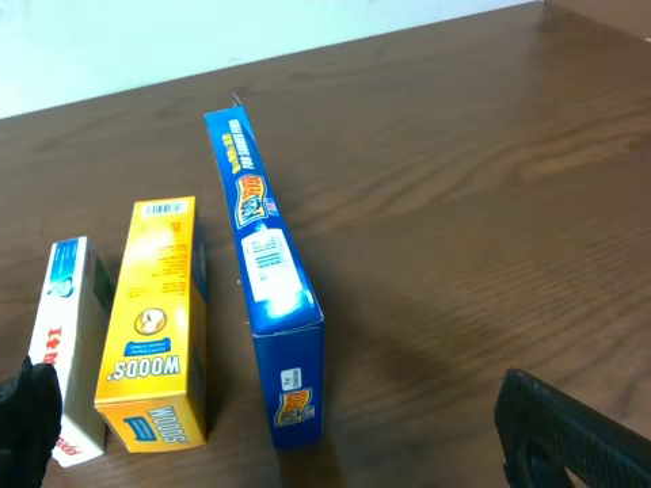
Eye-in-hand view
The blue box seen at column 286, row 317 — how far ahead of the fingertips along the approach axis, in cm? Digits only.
5.9
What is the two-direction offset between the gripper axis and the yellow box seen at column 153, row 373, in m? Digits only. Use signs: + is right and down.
-0.056, 0.064
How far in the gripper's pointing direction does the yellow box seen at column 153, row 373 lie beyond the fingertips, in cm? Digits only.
8.3
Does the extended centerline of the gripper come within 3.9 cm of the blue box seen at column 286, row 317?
yes
